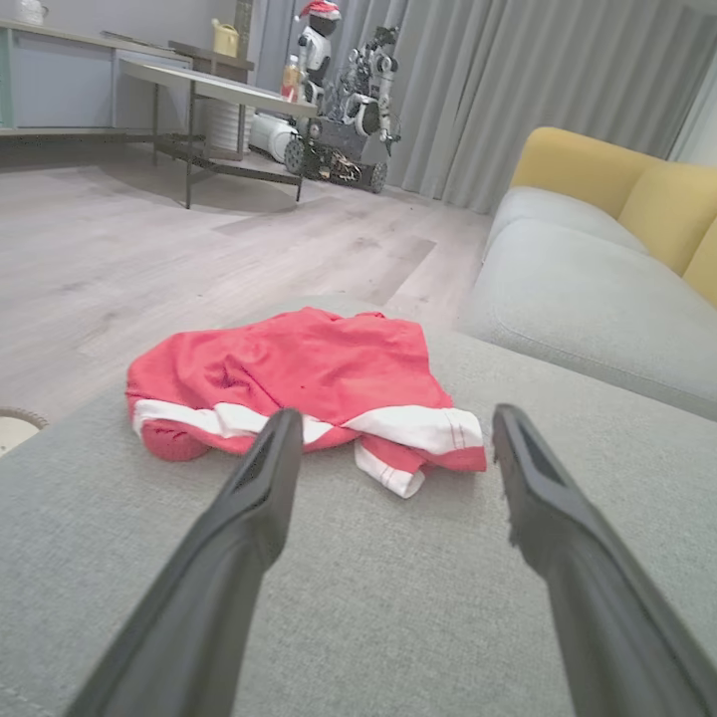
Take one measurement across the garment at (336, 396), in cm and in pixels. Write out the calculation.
Actual size ≈ 22.0 cm
Opposite edges: (131, 364), (476, 418)
Size in the image = √((476 - 131)² + (418 - 364)²) = 349 px
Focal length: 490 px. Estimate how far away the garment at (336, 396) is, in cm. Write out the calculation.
Distance from the camera = focal length · actual size / size in the image = 490 · 22.0 / 349 = 30.9 cm
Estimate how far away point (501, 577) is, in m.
0.258
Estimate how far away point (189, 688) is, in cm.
5.5
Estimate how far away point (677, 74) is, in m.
3.073
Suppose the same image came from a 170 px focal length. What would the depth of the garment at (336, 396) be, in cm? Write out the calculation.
Distance from the camera = focal length · actual size / size in the image = 170 · 22.0 / 349 = 10.7 cm
